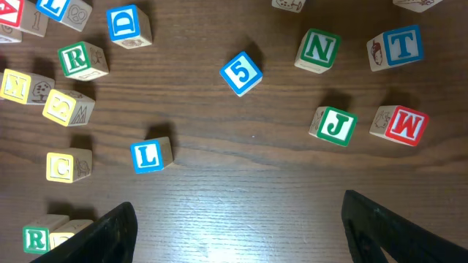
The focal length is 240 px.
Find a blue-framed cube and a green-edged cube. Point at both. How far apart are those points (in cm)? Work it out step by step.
Blue-framed cube: pixel (241, 73), depth ≈ 21.9 cm
Green-edged cube: pixel (320, 42), depth ≈ 21.0 cm
Gap in the image plane ≈ 7.5 cm
Depth gap = 21.9 - 21.0 = 0.9 cm
Straight-line distance = sqrt(gap in the image plane^2 + depth gap^2) = sqrt(7.5^2 + 0.9^2) = 7.6 cm
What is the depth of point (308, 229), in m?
0.256
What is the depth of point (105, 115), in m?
0.266
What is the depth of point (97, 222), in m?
0.075
